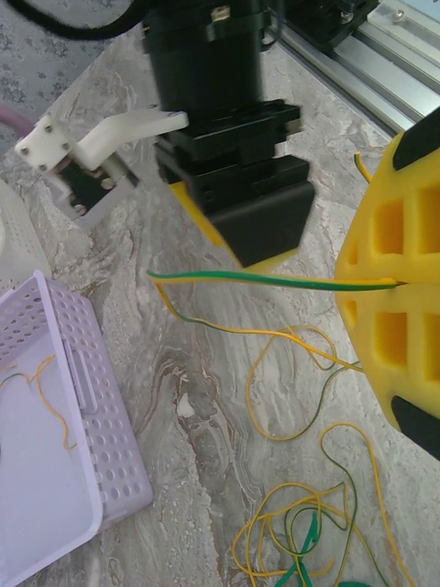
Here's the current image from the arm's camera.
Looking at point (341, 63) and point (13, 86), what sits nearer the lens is point (341, 63).
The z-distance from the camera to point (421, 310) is 57mm.
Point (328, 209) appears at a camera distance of 329mm.
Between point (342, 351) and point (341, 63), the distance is 295mm.
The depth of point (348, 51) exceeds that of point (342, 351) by 79mm.
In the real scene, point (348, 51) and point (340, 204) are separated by 176mm, point to point.
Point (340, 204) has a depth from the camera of 326mm.
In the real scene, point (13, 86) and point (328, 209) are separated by 630mm, point to point.
